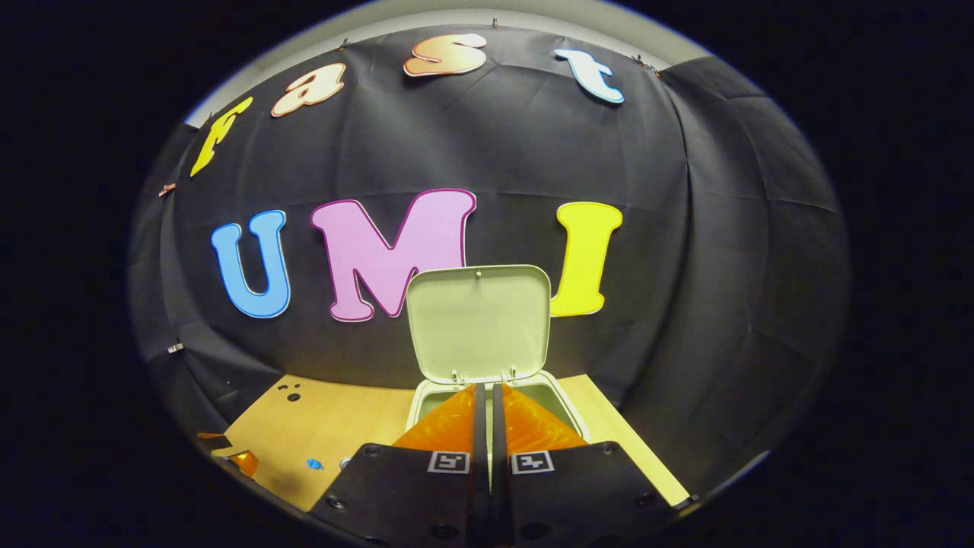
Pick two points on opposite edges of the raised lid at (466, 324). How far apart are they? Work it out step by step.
Physical span: about 18.1 cm
Endpoints: (410, 329), (549, 319)
Apparent span = sqrt((549 - 410)^2 + (329 - 319)^2) = 139 px
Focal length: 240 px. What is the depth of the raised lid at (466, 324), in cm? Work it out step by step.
Distance from the camera = focal length * physical span / apparent span = 240 * 18.1 / 139 = 31.3 cm
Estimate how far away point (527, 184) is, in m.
0.441
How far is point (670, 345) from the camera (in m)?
0.547
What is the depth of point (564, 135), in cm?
41.2
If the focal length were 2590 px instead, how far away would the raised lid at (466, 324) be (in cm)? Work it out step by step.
Distance from the camera = focal length * physical span / apparent span = 2590 * 18.1 / 139 = 337.3 cm
